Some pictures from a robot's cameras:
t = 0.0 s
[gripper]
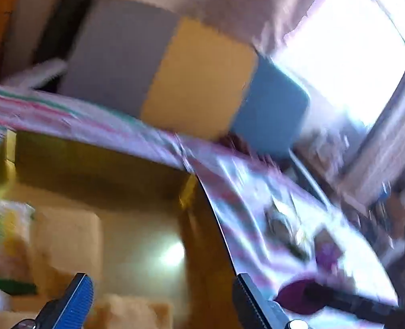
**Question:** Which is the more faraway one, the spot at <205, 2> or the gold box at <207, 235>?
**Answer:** spot at <205, 2>

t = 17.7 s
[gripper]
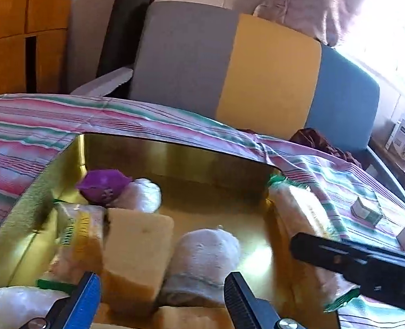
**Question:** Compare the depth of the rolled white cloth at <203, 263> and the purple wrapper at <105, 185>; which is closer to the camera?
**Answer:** rolled white cloth

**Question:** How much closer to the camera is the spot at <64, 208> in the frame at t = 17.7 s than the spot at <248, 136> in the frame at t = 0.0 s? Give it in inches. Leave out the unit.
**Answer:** 36.7

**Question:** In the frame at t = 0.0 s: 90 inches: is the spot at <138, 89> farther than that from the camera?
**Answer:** Nope.

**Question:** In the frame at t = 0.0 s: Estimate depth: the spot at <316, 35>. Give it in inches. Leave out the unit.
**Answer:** 53.0

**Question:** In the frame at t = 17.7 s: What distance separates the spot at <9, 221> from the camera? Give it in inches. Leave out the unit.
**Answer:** 5.9

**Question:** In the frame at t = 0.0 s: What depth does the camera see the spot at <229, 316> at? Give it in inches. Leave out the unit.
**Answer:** 8.0

